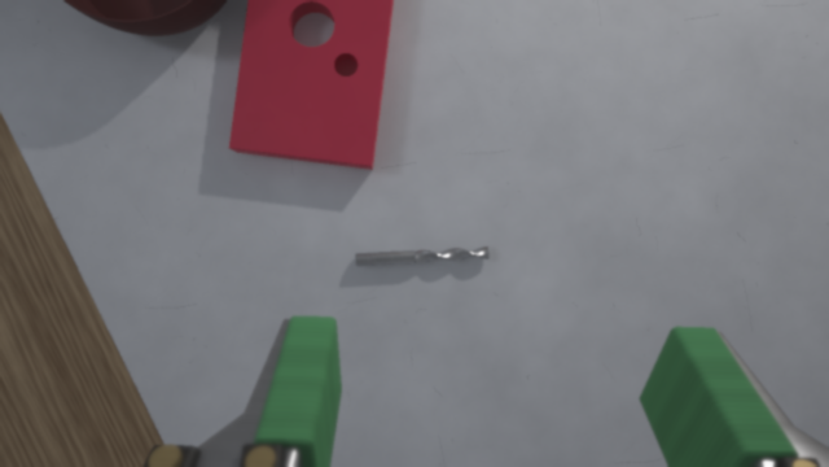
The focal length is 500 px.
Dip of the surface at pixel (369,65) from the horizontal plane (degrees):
0
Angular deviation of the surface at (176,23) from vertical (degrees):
8
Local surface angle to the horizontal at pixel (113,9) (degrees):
0
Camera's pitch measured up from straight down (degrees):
2
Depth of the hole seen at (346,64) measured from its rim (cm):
1
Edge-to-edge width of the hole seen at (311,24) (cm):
3
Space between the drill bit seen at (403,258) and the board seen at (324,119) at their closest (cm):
5
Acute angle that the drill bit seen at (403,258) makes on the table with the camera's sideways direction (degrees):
3
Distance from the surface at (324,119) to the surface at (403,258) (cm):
10
